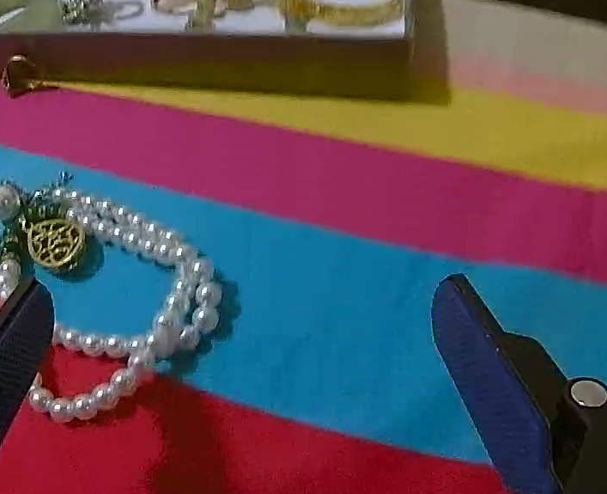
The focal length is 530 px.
farther one between the spot at (312, 242) and the spot at (469, 125): the spot at (469, 125)
shallower of the spot at (494, 79) and the spot at (104, 274): the spot at (104, 274)
estimated depth of the spot at (401, 106): 213 mm
the spot at (357, 37) camera range: 189 mm
the spot at (107, 176) camera distance: 195 mm
3D distance between the spot at (469, 125) and the spot at (104, 274): 151 mm
